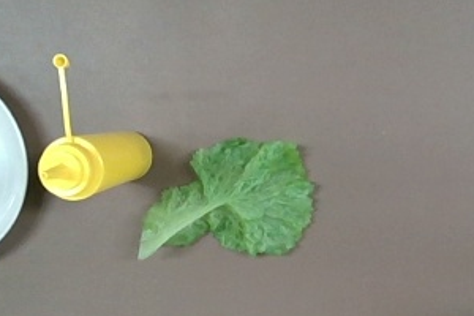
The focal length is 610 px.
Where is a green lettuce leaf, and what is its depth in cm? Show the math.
Location: (250, 198)
Opposite edges: (160, 199), (311, 194)
Span in the image = √((311 − 160)² + (199 − 194)²) = 151 px
Physical span ≈ 14.2 cm
Distance = focal length × physical span / span in the image = 610 × 14.2 / 151 = 57.4 cm
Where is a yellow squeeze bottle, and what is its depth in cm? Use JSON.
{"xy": [81, 166], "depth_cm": 43.5}
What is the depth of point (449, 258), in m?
0.592
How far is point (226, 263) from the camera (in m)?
0.597
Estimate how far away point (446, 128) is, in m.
0.578
